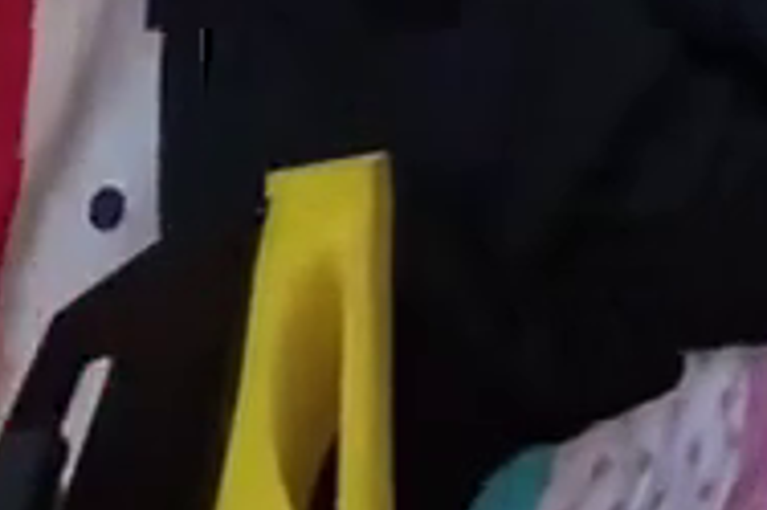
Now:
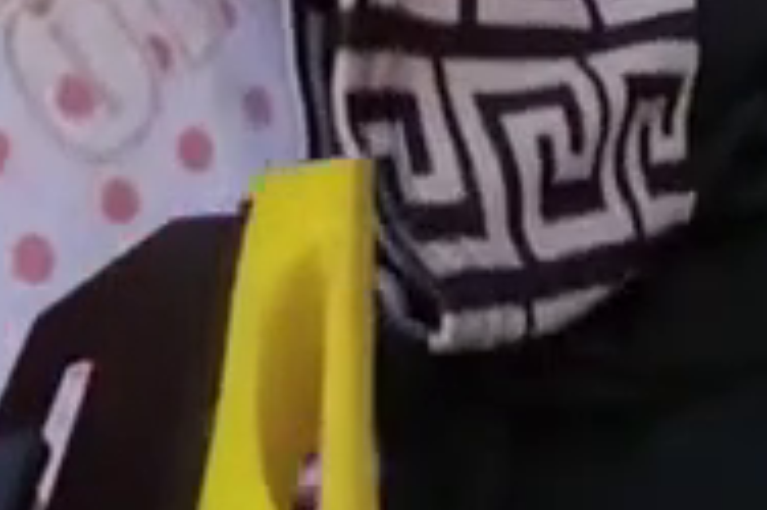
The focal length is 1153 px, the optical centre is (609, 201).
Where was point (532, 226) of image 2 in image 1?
moved
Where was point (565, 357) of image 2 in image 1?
moved
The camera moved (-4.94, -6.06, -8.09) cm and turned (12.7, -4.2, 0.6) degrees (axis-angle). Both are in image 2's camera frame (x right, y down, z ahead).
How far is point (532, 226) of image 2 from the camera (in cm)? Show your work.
Same point in image 1: it moved, so can't triangulate
Depth ~ 22.7 cm
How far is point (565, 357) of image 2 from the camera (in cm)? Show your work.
Same point in image 1: it moved, so can't triangulate
Depth ~ 24.1 cm
